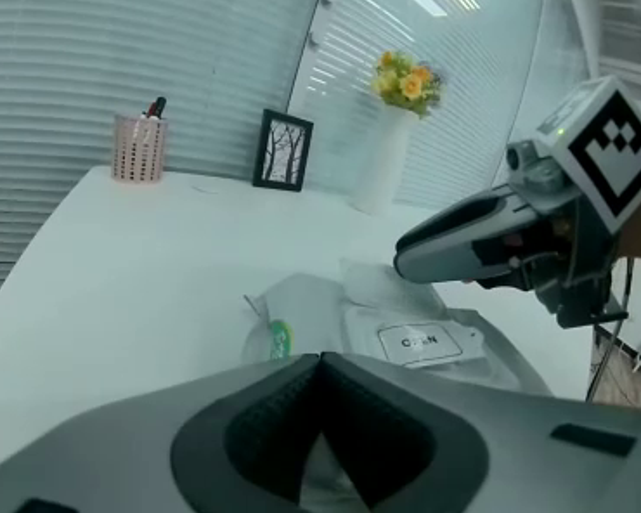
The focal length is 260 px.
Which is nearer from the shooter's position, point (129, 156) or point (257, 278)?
point (257, 278)

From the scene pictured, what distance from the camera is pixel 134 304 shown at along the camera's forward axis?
15.2 cm

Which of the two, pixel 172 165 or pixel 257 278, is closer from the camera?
pixel 257 278

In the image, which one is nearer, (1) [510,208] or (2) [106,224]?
(1) [510,208]

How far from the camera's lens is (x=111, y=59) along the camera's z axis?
0.285m

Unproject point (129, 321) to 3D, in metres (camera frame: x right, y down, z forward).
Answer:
(-0.118, 0.042, 0.140)

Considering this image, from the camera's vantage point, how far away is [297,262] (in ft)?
0.884

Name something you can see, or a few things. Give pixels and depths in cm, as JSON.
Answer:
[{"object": "printed label", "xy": [427, 345], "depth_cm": 13.2}]

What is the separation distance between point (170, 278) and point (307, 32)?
521mm

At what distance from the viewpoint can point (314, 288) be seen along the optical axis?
15.7cm

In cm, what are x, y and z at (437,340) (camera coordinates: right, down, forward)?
(6.4, 4.7, 13.4)

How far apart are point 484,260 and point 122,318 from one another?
234 millimetres

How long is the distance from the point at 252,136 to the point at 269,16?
0.785 feet

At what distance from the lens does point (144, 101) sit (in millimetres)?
350

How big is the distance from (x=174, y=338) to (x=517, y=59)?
143.3 cm

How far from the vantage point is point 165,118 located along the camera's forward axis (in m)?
0.385

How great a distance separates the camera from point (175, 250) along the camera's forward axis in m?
0.221

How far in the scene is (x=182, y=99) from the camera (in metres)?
0.383
